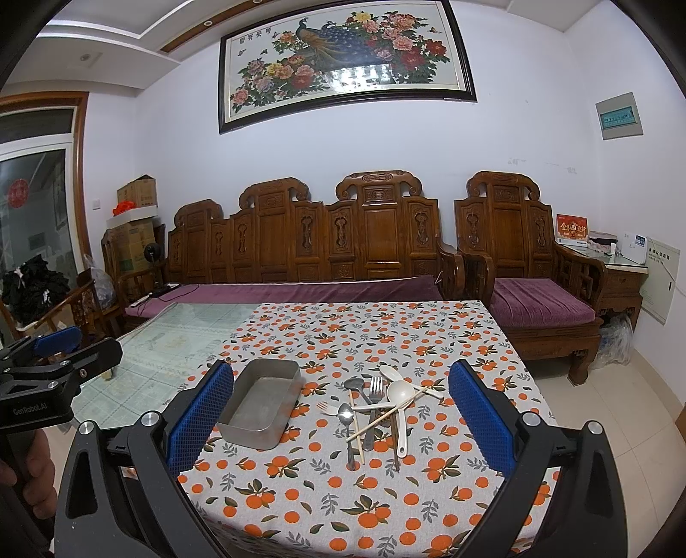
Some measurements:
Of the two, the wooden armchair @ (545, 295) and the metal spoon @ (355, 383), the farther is the wooden armchair.
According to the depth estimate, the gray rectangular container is 18.3in from the camera.
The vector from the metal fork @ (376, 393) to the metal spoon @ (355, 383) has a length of 2.2in.
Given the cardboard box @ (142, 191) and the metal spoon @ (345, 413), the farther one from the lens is the cardboard box.
